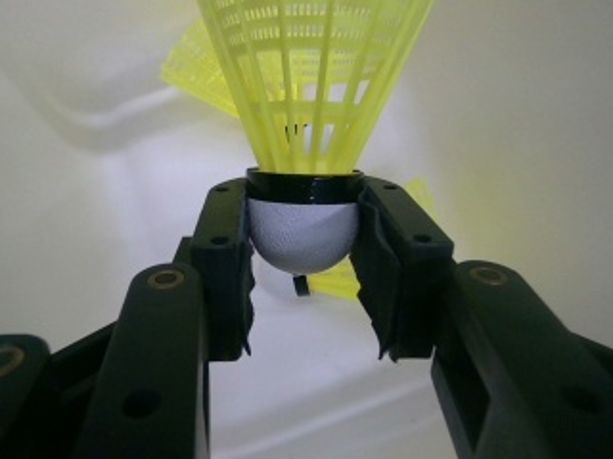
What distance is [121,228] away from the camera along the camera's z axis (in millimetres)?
207

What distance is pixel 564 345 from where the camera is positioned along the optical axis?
64 millimetres

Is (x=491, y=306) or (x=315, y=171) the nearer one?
(x=491, y=306)

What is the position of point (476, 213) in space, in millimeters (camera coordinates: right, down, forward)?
(91, -9, 231)

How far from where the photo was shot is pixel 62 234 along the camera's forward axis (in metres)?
0.20

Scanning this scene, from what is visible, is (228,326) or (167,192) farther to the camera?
(167,192)

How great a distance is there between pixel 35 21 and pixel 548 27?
28.1cm

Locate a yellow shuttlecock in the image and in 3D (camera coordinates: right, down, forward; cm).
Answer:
(303, 224), at (-0.1, -0.1, 10.2)

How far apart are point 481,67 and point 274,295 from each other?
0.557ft

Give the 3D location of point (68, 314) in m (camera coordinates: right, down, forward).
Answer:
(-0.122, 0.044, 0.203)

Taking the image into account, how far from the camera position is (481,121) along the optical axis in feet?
0.77

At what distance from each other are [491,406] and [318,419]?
16.4 cm

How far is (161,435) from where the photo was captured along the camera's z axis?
1.86 inches

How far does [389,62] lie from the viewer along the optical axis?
9.5 cm

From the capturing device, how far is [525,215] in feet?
0.77

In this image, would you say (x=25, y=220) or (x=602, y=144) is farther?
(x=602, y=144)

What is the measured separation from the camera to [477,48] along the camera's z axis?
239mm

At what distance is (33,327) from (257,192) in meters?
0.17
